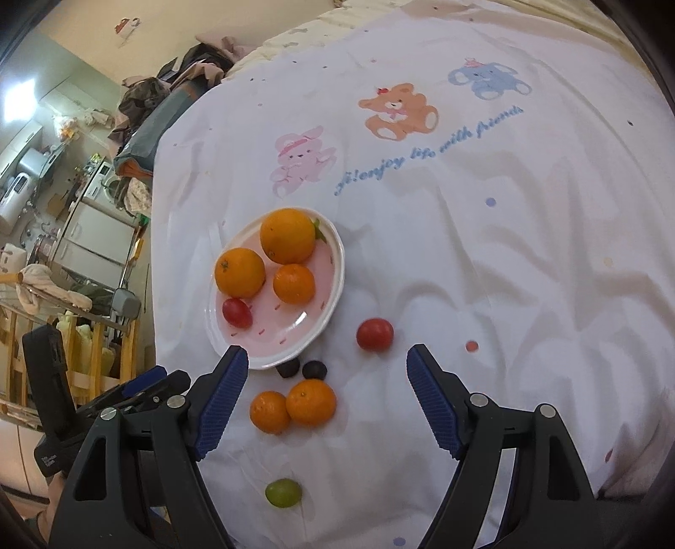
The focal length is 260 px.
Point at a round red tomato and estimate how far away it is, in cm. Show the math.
Position in the image: (376, 332)
Edges: (356, 334), (393, 334)
Size in the image = 393 − 356 = 37 px
Real size ≈ 3.0 cm
Distance = focal length × real size ÷ size in the image = 260 × 3.0 ÷ 37 = 21.1 cm
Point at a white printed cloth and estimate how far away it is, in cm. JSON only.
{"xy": [486, 157], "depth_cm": 21.2}
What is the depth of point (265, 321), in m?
0.294
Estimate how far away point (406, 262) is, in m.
0.227
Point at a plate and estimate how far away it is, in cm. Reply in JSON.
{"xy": [282, 330], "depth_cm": 27.7}
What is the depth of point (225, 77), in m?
0.704
